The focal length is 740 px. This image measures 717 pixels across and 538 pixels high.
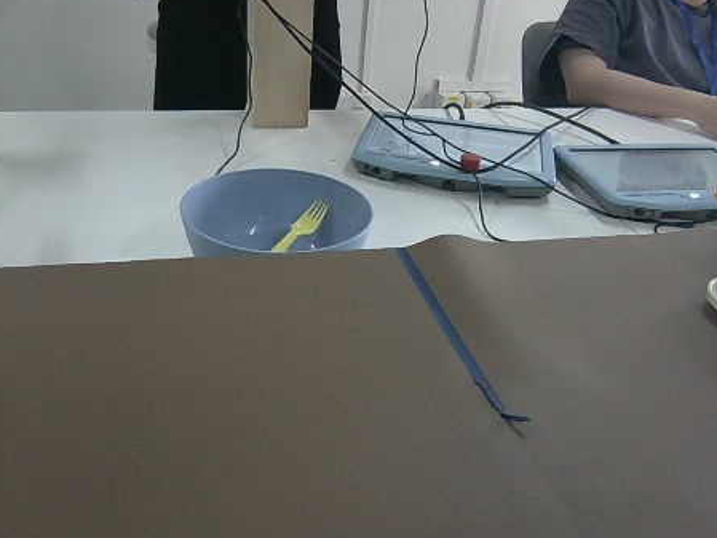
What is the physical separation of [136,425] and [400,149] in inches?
28.39

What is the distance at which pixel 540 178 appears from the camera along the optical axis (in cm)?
104.6

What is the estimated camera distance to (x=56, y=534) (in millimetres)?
391

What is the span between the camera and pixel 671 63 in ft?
5.045

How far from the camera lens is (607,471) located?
1.528 feet

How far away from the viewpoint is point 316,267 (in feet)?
2.115

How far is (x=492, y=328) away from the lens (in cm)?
58.9

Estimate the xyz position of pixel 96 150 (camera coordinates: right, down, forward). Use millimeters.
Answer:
(-382, -173, 1075)

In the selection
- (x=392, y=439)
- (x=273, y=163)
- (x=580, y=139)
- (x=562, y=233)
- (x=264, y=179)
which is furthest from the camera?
(x=580, y=139)

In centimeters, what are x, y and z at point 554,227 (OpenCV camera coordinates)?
(25.9, -5.5, 98.4)

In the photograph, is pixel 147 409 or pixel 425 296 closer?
pixel 147 409

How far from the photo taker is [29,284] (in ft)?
1.912

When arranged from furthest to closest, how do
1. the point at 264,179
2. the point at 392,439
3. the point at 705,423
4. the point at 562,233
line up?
the point at 562,233 → the point at 264,179 → the point at 705,423 → the point at 392,439

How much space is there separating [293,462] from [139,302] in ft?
0.667

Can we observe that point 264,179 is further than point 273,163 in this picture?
No

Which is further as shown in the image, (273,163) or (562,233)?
(273,163)

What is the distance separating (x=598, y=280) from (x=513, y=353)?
153mm

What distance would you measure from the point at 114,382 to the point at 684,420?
1.270ft

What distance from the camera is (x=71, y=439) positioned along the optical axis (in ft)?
1.473

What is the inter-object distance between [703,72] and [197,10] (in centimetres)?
103.7

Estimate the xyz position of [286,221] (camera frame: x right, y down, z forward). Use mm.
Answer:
(-80, -54, 827)

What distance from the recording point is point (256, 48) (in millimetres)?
1145

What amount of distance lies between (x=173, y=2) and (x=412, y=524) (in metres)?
1.096
